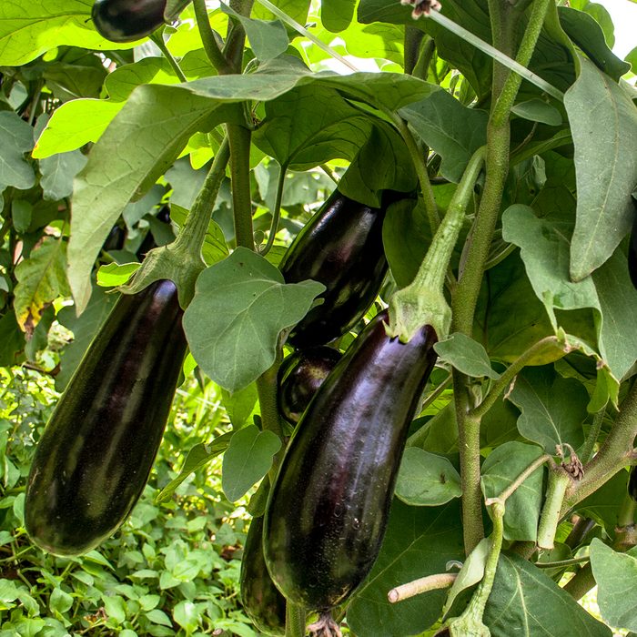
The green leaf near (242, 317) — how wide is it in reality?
7.8 centimetres
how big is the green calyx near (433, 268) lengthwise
12.9 centimetres
